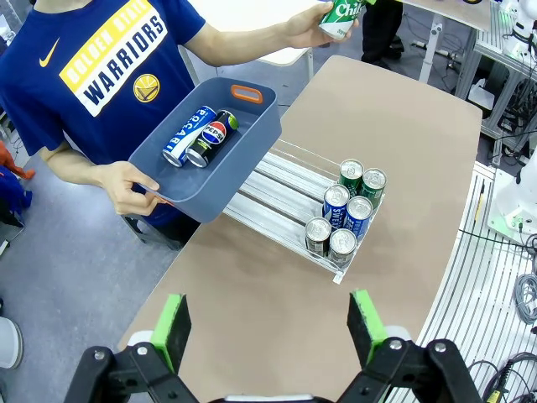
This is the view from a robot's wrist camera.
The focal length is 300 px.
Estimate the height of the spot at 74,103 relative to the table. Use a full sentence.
Relative to the table, the height of the spot at 74,103 is 40.2 centimeters.
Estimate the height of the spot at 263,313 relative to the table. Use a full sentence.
Measured up from the table, the spot at 263,313 is at 0.0 centimeters.
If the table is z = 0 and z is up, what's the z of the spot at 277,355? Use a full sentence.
Relative to the table, the height of the spot at 277,355 is 0.0 centimeters.
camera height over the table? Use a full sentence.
The camera is 67.6 centimeters above the table.
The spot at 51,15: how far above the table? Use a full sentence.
Relative to the table, the height of the spot at 51,15 is 57.2 centimeters.
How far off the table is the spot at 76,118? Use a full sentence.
The spot at 76,118 is 36.9 centimeters above the table.
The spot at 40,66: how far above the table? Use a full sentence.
The spot at 40,66 is 50.7 centimeters above the table.
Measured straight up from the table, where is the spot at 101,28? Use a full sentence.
Relative to the table, the height of the spot at 101,28 is 48.7 centimeters.
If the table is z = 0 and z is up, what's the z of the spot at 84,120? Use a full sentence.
The spot at 84,120 is 35.6 centimeters above the table.
